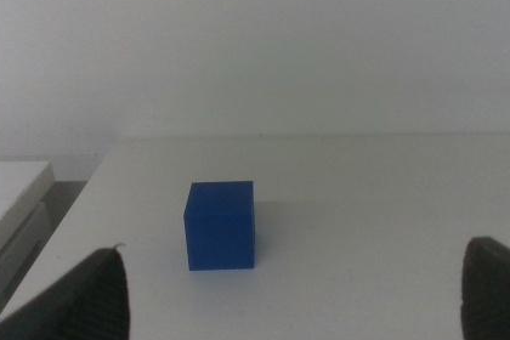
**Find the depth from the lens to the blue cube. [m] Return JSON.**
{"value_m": 0.403}

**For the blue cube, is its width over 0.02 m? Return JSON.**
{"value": true}

